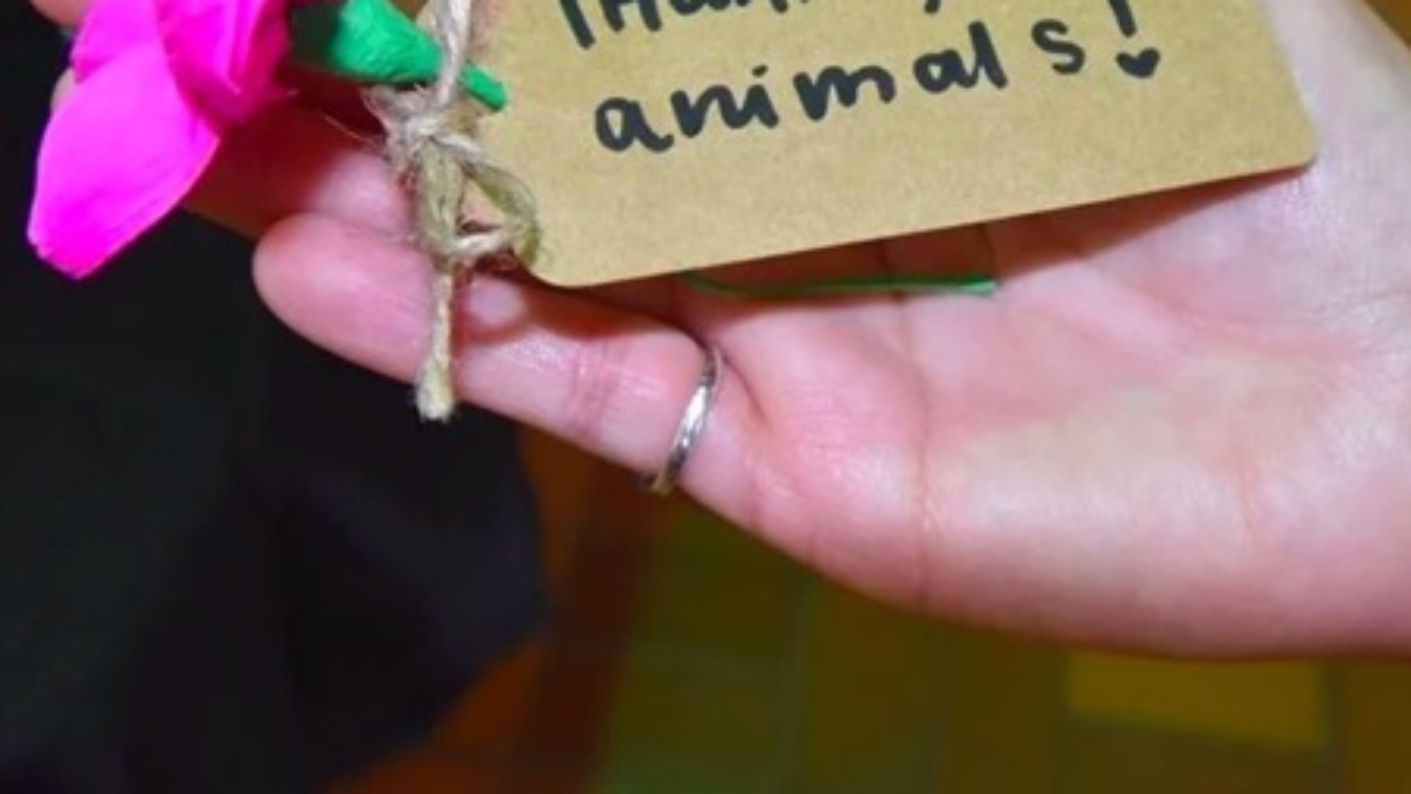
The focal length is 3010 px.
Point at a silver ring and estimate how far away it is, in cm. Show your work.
Position in the image: (688, 425)
Opposite edges: (660, 494), (716, 349)
Apparent size = √((716 - 660)² + (494 - 349)²) = 155 px
True size ≈ 1.9 cm
Depth = focal length · true size / apparent size = 3010 · 1.9 / 155 = 36.9 cm
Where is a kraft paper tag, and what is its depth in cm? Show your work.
Position in the image: (879, 58)
Opposite edges: (484, 120), (1262, 20)
Apparent size = √((1262 - 484)² + (120 - 20)²) = 784 px
True size ≈ 9.0 cm
Depth = focal length · true size / apparent size = 3010 · 9.0 / 784 = 34.6 cm
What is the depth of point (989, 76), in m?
0.35
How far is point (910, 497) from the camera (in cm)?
36.0
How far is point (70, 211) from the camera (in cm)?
31.6
